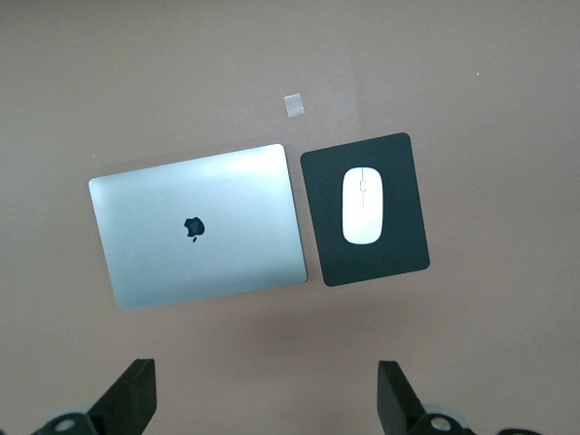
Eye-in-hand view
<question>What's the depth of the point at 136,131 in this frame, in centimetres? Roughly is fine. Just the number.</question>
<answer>57</answer>
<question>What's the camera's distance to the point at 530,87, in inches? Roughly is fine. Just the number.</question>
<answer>21</answer>
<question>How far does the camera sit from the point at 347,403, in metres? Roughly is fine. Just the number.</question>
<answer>0.59</answer>
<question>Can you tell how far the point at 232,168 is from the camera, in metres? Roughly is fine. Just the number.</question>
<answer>0.56</answer>
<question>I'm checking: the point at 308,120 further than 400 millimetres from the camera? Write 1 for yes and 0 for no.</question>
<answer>1</answer>
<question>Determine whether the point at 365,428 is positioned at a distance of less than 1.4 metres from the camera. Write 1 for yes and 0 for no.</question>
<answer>1</answer>
